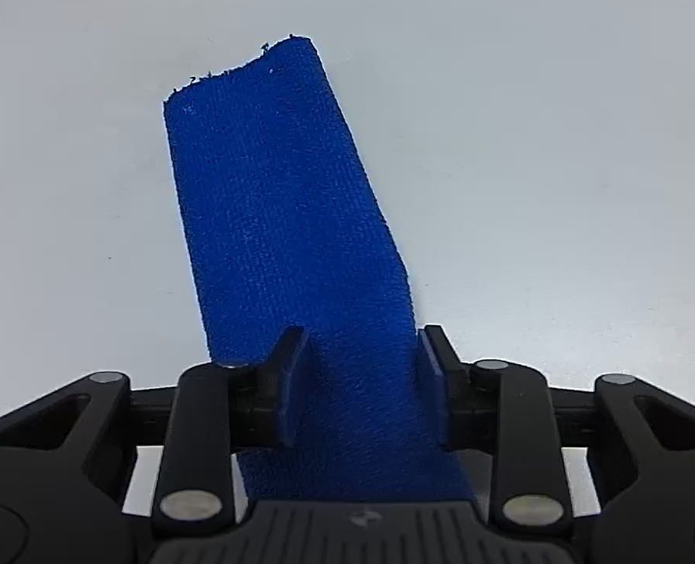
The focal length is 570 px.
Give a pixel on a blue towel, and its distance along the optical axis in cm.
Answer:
[282,211], 18.3 cm

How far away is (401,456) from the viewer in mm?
149

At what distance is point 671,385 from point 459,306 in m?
0.08

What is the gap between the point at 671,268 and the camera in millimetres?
184

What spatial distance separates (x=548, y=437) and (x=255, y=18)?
248mm

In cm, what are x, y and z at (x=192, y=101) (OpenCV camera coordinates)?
(-5.9, -6.7, 20.6)

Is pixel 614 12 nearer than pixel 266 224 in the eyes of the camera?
No

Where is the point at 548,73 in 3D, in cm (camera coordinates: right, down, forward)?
(8.3, -8.4, 21.7)

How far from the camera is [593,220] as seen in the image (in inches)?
7.72

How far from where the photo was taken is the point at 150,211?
235 mm

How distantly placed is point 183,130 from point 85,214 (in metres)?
0.08

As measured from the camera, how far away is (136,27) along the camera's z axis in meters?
0.28

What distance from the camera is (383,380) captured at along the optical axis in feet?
0.52

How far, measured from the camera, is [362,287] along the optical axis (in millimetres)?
169

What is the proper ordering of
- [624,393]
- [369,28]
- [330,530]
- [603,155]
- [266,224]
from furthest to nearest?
[369,28]
[603,155]
[266,224]
[624,393]
[330,530]

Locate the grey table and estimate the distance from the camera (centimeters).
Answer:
(598, 135), 20.5 centimeters

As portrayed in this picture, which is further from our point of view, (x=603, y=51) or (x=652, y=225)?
(x=603, y=51)

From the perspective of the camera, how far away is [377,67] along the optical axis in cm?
23.5
